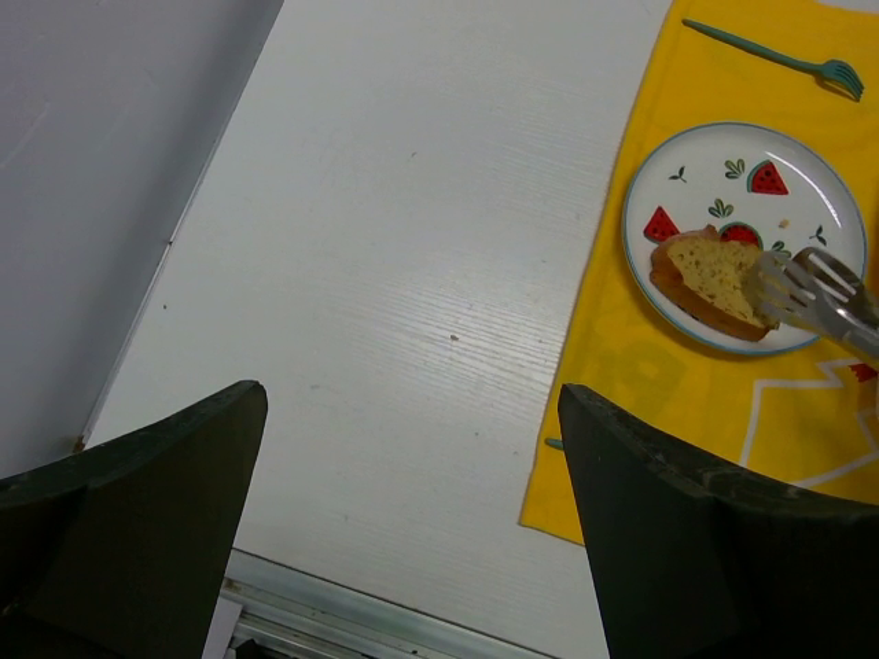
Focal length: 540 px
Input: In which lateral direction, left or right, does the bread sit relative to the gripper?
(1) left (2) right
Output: 2
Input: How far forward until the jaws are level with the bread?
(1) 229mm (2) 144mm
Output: 1
